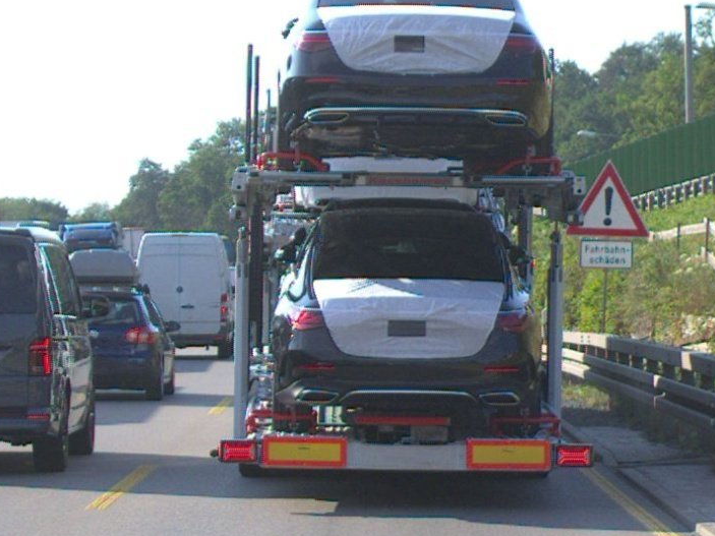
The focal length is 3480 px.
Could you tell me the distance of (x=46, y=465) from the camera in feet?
88.5

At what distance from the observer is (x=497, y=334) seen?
22.9 meters

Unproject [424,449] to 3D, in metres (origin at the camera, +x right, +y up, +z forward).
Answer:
(0.48, -1.28, 24.95)

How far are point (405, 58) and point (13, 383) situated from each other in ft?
17.3

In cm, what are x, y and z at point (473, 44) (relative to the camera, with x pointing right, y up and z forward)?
(76, 146, 2295)

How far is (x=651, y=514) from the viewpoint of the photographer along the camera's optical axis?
76.3 ft

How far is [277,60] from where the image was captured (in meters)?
27.6

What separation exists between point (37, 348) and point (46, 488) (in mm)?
1513

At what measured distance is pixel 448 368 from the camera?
81.1 ft

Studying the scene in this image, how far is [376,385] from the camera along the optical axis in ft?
75.2

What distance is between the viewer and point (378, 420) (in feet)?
79.6

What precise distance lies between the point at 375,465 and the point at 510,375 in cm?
119

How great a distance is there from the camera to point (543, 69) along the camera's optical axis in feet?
75.1

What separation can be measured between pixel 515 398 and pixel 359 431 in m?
1.93

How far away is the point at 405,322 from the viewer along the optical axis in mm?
22895

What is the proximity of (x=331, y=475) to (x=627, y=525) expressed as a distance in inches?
80.2

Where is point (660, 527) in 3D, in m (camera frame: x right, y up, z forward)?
(1.91, -1.62, 21.89)
